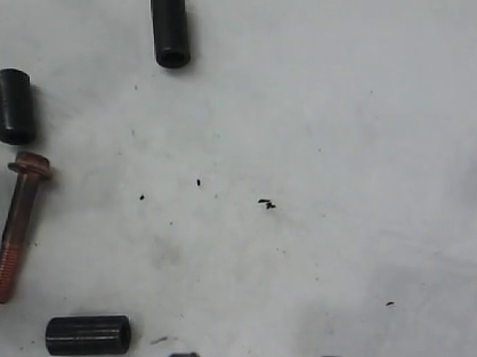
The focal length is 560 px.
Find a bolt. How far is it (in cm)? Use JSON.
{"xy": [33, 168], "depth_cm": 27.8}
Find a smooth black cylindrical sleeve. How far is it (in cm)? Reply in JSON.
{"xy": [81, 335], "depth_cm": 25.5}
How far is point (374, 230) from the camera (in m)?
0.27
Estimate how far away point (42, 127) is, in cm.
29.3
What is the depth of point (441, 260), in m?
0.26
